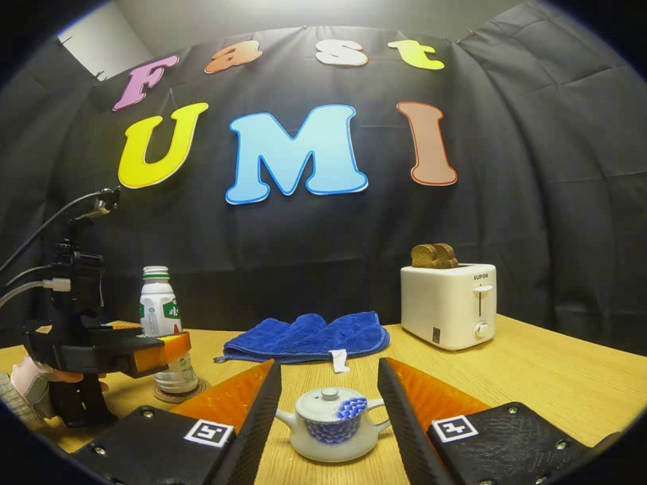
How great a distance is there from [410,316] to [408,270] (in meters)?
0.12

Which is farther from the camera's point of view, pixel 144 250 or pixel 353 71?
pixel 353 71

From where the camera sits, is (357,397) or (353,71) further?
(353,71)

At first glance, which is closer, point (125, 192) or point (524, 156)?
point (524, 156)

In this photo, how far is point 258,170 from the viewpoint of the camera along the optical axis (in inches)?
26.09

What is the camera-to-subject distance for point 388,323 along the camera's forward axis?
2.081 ft

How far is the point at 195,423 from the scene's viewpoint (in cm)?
5.8

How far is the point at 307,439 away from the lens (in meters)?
0.15

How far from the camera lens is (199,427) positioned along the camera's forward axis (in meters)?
0.06

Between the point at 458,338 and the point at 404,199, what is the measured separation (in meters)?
0.45

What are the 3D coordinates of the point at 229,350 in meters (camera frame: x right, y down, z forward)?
(-0.180, 0.232, 0.421)

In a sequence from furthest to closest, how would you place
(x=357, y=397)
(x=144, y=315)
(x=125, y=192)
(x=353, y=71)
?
(x=353, y=71) → (x=125, y=192) → (x=144, y=315) → (x=357, y=397)

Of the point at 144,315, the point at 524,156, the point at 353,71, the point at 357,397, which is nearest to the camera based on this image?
the point at 357,397

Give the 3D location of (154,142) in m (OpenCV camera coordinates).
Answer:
(-0.559, -0.387, 0.648)

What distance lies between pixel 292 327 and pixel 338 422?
1.242 ft

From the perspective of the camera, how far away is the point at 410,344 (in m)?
0.45

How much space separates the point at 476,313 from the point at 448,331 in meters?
0.06

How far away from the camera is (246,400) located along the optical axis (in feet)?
0.30

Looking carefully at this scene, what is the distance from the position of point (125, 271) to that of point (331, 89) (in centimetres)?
95.8

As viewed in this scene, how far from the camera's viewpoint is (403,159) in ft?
2.27

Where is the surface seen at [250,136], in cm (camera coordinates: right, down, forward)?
(-21.7, -36.3, 67.8)

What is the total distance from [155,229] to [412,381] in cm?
76.3

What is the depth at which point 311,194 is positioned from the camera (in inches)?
26.00
